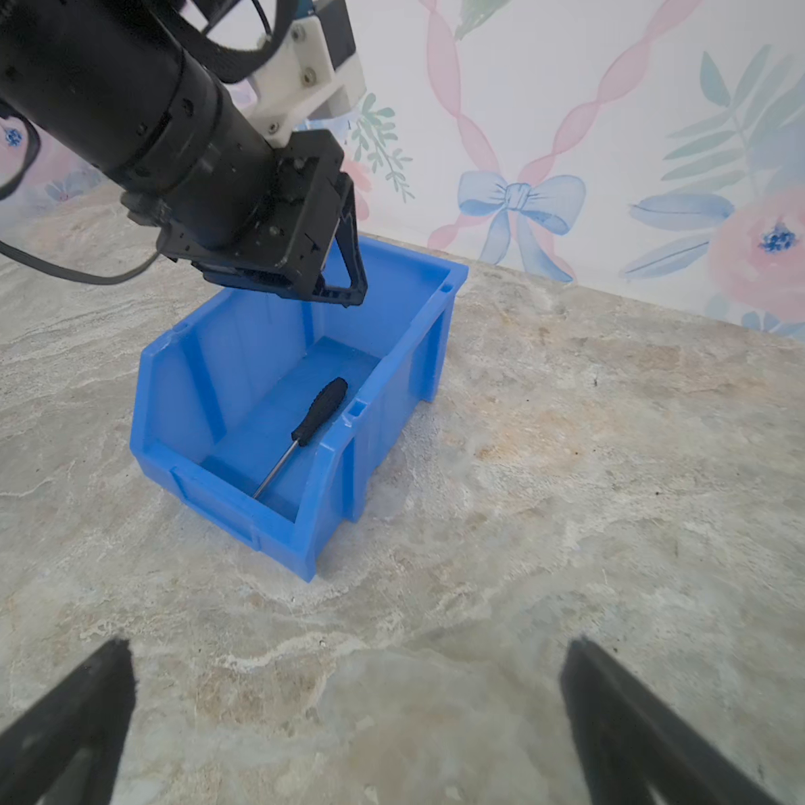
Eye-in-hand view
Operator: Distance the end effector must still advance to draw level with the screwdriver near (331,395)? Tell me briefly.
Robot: 30.3 cm from the fingertips.
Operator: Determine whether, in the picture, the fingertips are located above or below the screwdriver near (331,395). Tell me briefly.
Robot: In the picture, the fingertips are below the screwdriver near (331,395).
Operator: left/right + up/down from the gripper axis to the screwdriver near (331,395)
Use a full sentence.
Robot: It's 1.4 cm to the left and 9.1 cm down in the gripper's frame.
